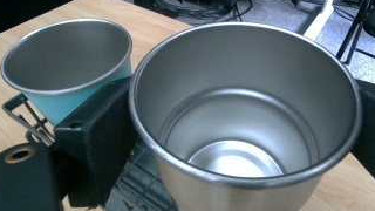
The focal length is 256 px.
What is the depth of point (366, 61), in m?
1.363
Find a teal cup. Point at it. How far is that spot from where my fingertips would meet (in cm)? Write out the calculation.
Where the fingertips would meet: at (233, 94), depth ≈ 11.2 cm
Teal cup: at (67, 67), depth ≈ 22.0 cm
Ahead = object depth - fingertip depth = 22.0 - 11.2 = 10.8 cm
Right of the fingertips ≈ -13.5 cm
Down from the fingertips ≈ -1.7 cm
Straight-line distance = √(ahead² + right² + down²) = √(10.8² + (-13.5)² + (-1.7)²) = 17.4 cm
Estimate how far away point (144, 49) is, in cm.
44.1
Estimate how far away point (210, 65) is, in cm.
11.7
